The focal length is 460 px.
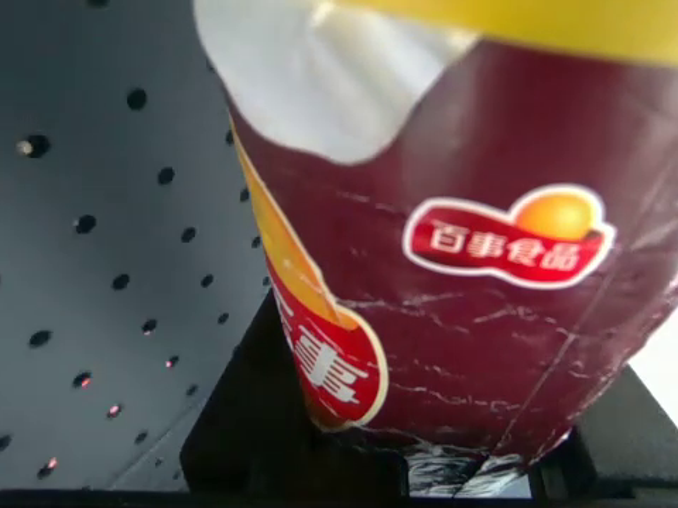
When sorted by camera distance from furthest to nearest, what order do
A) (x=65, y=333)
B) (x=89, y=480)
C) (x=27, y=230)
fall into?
(x=89, y=480) → (x=65, y=333) → (x=27, y=230)

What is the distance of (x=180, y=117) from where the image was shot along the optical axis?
12.6cm

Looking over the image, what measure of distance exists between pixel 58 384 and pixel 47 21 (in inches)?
3.88

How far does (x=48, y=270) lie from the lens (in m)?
0.119

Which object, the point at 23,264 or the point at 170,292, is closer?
the point at 23,264

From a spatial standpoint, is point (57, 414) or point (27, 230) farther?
point (57, 414)

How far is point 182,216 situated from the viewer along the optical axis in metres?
0.145

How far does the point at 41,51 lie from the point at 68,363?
0.086 m

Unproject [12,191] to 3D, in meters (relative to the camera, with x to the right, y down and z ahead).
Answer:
(-0.069, -0.013, 0.103)

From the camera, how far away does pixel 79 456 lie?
16.1 cm

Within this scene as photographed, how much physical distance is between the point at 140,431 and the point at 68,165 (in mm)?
114

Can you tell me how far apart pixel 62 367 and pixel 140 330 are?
24mm

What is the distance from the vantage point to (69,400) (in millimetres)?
146

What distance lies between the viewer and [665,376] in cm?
26.9

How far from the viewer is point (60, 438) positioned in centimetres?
14.9

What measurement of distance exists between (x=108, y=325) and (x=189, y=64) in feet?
0.262

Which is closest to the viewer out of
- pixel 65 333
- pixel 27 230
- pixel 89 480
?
pixel 27 230

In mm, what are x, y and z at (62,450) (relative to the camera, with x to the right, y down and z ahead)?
(-88, 63, 153)

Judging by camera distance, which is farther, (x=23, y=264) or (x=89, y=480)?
(x=89, y=480)

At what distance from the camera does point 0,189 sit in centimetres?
10.1

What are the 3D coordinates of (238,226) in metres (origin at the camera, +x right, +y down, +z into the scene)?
(-0.036, -0.010, 0.169)

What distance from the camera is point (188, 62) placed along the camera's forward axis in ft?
0.393
